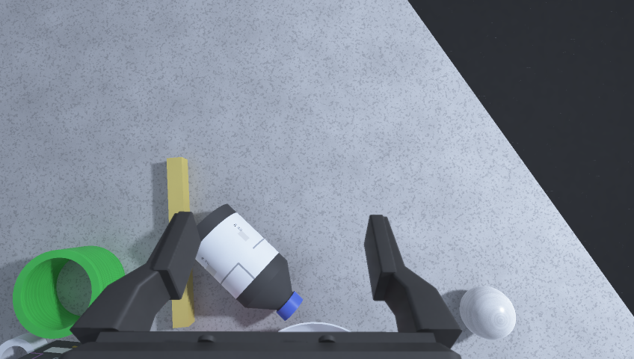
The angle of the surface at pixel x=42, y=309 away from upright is 0 degrees.
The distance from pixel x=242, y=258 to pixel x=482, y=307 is 0.263m.
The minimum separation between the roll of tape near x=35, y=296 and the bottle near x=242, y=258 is 0.093m.
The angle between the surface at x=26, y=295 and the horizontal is 90 degrees.
